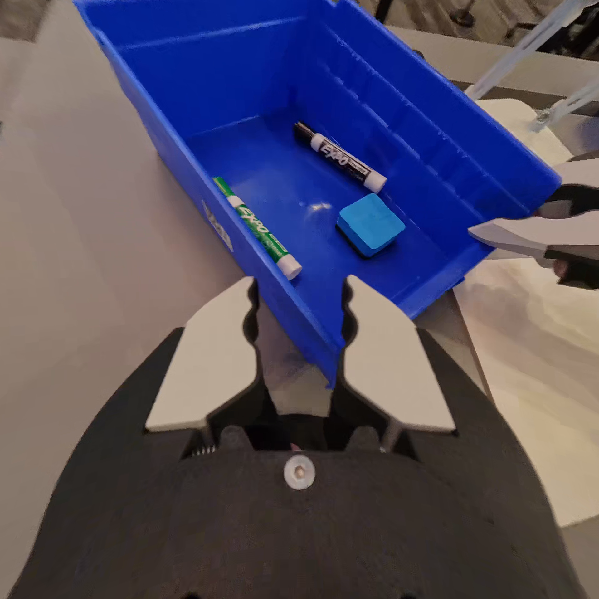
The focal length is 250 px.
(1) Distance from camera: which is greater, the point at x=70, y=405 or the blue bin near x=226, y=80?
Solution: The blue bin near x=226, y=80
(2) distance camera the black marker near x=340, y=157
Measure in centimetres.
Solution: 27.3 centimetres
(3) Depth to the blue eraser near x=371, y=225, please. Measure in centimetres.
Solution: 23.9 centimetres
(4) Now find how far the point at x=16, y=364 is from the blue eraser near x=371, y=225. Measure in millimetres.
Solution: 292 millimetres
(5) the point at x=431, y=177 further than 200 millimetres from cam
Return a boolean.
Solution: True
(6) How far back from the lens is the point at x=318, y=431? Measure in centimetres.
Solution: 18.0 centimetres
